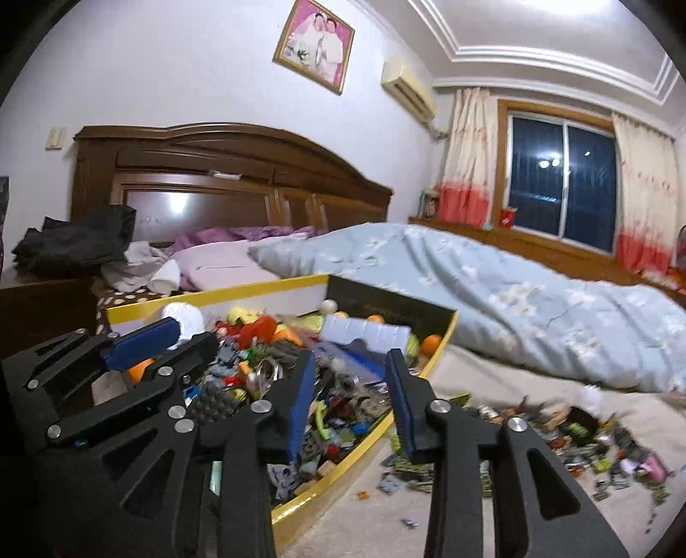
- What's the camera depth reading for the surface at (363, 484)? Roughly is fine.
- approx. 19 centimetres
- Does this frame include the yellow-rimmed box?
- yes
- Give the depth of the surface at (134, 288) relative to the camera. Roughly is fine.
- approx. 52 centimetres
